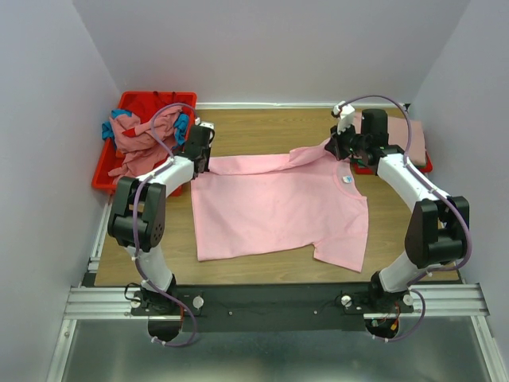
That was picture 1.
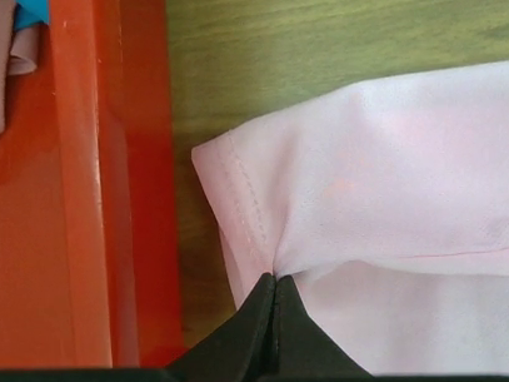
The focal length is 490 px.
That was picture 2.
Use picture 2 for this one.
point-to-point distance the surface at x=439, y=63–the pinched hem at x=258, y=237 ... 9.3 cm.
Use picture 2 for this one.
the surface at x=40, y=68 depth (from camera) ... 22.0 cm.
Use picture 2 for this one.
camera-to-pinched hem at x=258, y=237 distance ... 19.2 cm.
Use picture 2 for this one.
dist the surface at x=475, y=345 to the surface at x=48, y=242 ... 18.8 cm.
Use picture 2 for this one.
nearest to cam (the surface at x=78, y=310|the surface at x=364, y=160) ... The surface at x=78, y=310.
